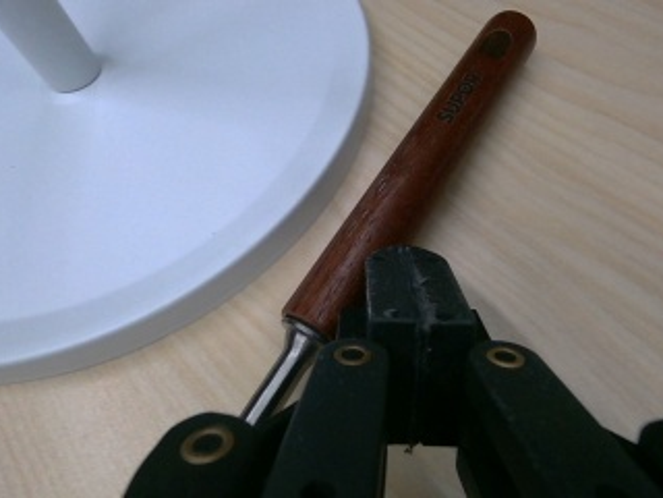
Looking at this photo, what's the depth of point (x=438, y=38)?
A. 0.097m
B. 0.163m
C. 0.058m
B
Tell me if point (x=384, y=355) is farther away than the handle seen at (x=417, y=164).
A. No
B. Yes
A
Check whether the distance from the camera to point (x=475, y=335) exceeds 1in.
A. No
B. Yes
B
